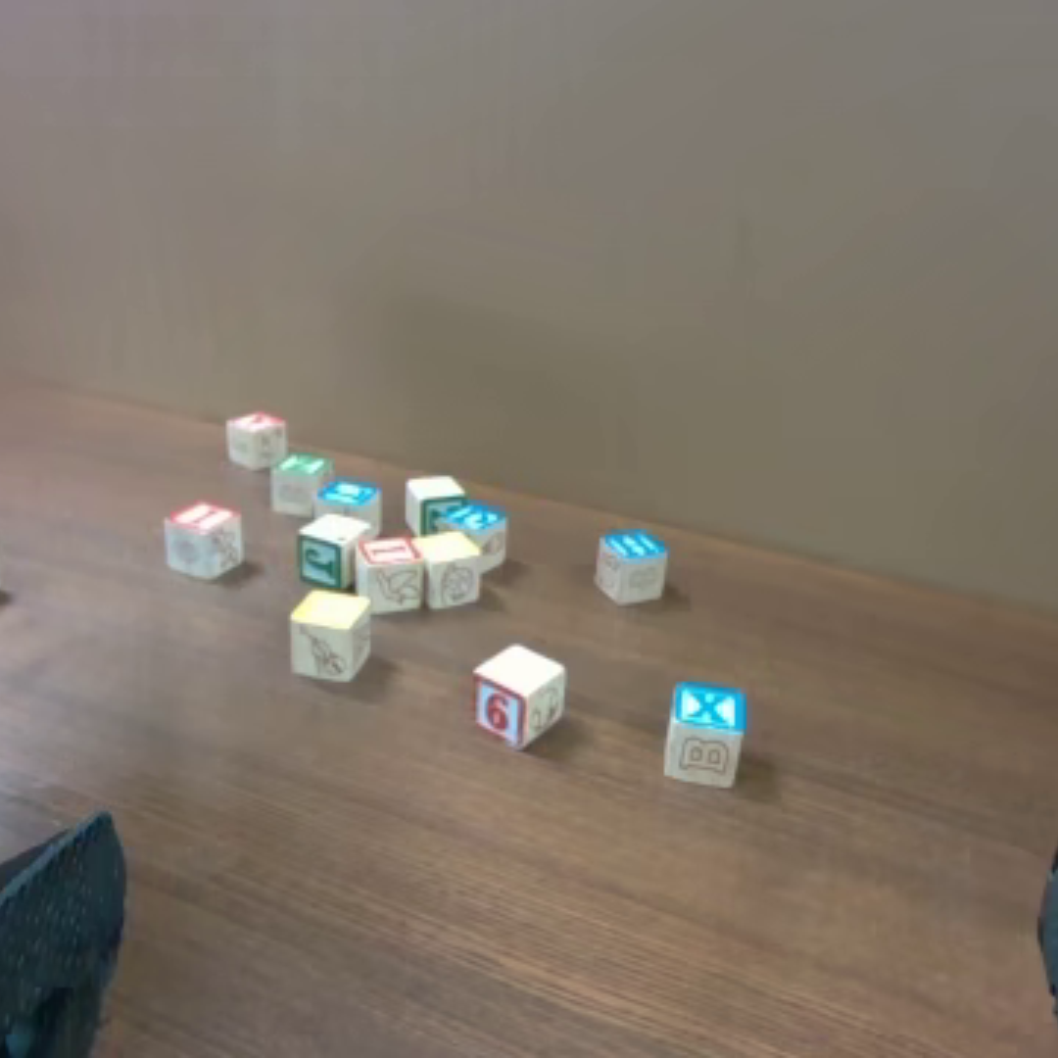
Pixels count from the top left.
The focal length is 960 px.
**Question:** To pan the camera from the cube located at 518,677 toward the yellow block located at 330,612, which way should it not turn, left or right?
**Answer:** right

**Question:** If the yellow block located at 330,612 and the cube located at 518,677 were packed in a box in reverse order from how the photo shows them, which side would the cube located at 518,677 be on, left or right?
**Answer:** left

